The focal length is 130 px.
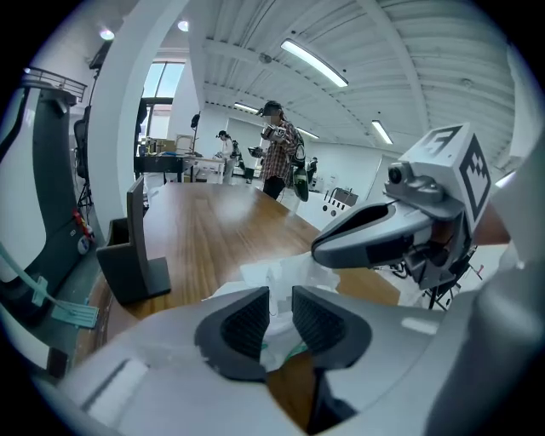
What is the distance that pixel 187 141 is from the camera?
4.039m

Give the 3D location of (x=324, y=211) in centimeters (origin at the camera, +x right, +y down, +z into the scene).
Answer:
(83.9, -14.8, 215.3)

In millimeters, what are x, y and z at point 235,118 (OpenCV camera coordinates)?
(-1618, -4091, 4275)

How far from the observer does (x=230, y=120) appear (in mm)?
4256

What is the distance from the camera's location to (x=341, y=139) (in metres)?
4.177

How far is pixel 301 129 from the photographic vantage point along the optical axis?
4148 mm

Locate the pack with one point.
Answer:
[275,275]

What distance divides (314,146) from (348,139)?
1.658m

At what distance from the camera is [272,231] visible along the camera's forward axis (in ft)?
1.359

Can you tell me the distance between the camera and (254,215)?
1.626 feet

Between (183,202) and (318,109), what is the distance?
414.0 centimetres

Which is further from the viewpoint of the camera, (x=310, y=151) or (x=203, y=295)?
(x=310, y=151)

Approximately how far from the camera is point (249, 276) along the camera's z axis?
0.178 m

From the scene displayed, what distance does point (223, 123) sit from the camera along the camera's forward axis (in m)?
4.215

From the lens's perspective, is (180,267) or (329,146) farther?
(329,146)

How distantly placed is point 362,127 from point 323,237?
440.4 cm

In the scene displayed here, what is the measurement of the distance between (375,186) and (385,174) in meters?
0.533

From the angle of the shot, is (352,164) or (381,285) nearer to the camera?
(381,285)
